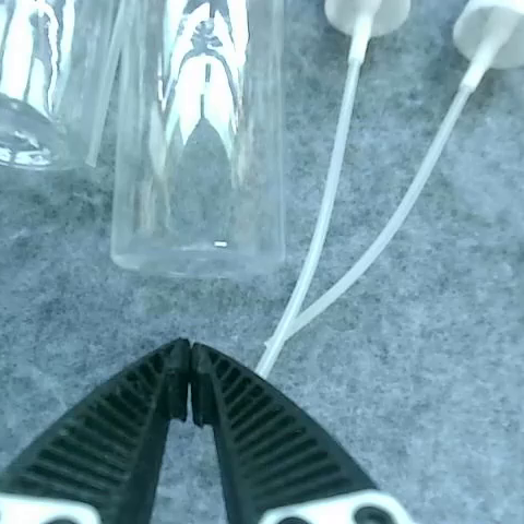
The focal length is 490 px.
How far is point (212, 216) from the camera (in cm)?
14.1
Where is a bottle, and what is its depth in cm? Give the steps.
Location: (200, 195)
Endpoints: (118, 138), (281, 138)
Apparent size = 281 - 118 = 163 px
Real size ≈ 4.8 cm
Distance from the camera = focal length * real size / apparent size = 490 * 4.8 / 163 = 14.4 cm
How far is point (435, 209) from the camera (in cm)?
14.1
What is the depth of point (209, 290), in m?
0.138
